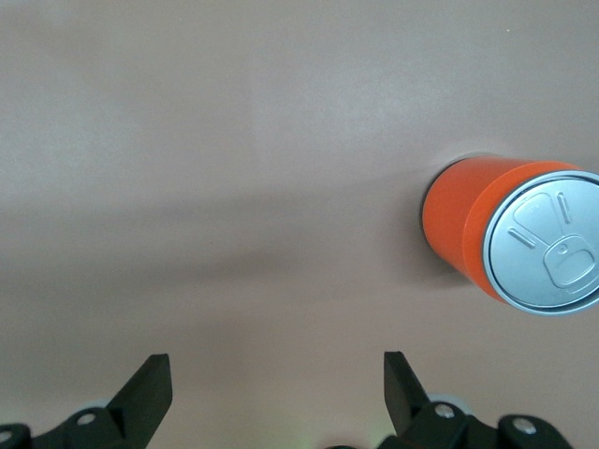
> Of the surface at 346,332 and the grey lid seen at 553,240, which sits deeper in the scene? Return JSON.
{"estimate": "surface at 346,332"}
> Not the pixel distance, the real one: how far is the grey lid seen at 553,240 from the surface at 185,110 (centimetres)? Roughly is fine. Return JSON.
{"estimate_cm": 53}
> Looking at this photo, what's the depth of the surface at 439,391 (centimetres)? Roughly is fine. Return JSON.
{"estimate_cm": 66}
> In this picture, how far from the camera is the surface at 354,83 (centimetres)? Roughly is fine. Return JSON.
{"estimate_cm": 55}
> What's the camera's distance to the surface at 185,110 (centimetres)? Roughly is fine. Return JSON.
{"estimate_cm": 57}
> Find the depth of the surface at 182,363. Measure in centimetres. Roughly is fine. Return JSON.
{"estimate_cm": 67}
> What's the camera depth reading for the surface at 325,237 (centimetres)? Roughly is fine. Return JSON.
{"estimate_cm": 61}
